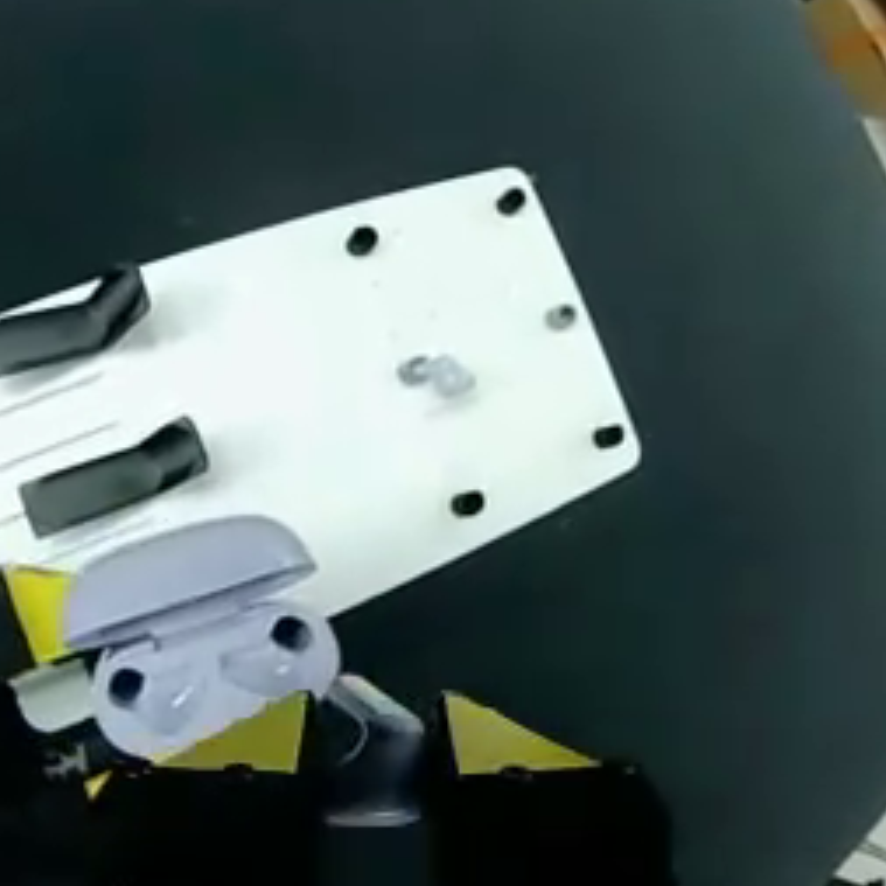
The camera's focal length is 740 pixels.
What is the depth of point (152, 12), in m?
0.312
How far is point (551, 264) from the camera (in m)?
0.347
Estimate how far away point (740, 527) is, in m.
0.374
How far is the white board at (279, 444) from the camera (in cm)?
30.4
